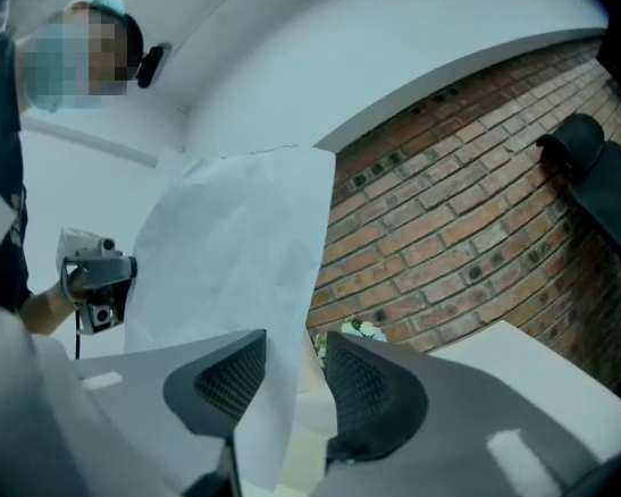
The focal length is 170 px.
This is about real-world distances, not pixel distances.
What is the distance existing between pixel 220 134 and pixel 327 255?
0.87 metres

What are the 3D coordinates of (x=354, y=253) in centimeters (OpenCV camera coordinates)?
(14.1, 1.6, 54.1)

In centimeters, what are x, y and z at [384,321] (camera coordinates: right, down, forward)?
(21.9, 21.4, 46.8)

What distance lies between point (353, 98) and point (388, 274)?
0.54 metres

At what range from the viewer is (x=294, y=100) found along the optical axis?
1.740 feet

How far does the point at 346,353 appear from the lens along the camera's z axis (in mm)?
88

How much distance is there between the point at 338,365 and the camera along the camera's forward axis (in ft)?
0.31

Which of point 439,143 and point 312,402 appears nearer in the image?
point 312,402

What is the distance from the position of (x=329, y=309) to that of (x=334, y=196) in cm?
38.6

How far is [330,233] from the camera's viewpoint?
58.5 centimetres

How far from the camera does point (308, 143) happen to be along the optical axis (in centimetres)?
48.3

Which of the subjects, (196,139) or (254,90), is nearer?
(254,90)

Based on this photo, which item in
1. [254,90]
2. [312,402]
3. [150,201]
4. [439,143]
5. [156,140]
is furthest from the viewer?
[156,140]

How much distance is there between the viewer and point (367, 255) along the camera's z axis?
1.703 ft

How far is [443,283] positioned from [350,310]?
281mm

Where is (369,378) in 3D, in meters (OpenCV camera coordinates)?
(0.029, 0.061, 0.069)

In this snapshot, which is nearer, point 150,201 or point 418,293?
point 418,293

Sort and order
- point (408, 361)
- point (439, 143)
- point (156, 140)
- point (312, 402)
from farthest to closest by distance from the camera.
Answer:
1. point (156, 140)
2. point (439, 143)
3. point (312, 402)
4. point (408, 361)

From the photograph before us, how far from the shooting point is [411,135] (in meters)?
0.47

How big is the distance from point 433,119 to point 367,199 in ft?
1.23

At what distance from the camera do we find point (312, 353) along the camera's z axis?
50.2 cm

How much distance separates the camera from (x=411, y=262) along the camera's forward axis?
0.45 meters

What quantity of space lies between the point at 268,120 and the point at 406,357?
0.79 m
